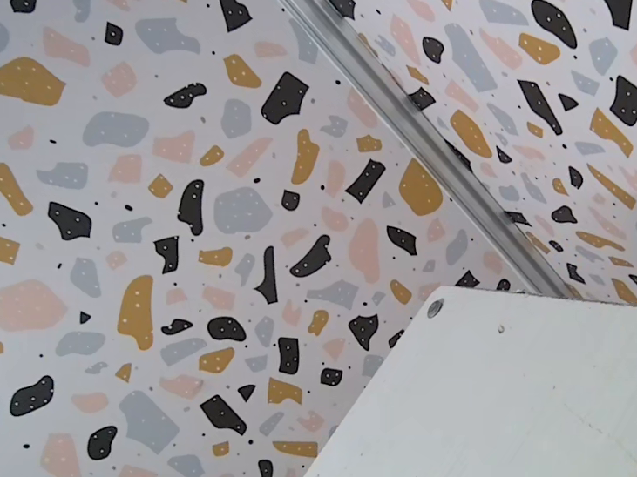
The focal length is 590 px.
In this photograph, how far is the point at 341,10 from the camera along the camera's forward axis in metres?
0.667

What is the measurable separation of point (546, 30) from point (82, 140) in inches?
18.74

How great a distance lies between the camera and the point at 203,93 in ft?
2.285

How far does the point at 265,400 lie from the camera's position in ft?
2.387

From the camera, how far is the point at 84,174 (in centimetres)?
68.7

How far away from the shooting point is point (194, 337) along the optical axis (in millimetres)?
712

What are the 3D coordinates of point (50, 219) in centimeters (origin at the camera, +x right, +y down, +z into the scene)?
(-25.9, -1.1, 68.4)

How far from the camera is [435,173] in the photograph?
73.2cm

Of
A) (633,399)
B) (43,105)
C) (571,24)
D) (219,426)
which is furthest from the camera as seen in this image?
(219,426)

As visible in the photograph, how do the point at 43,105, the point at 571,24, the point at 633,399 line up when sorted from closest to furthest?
the point at 633,399 → the point at 571,24 → the point at 43,105

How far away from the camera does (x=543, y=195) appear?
61.7cm

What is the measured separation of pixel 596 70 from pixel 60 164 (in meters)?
0.529

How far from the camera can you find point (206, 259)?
709 mm

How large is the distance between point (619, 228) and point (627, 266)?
2.46 inches

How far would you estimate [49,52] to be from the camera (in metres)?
0.674

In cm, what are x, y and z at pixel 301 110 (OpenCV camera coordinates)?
(-1.0, -13.1, 71.0)

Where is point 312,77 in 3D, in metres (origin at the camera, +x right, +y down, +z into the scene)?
(0.002, -0.167, 0.709)

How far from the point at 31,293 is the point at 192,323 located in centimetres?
15.3

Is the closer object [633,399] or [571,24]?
[633,399]

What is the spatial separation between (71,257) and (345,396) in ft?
1.087

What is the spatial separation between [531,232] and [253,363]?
0.374 metres

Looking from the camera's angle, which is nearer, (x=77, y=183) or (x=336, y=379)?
(x=77, y=183)

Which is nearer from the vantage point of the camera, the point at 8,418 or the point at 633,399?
the point at 633,399
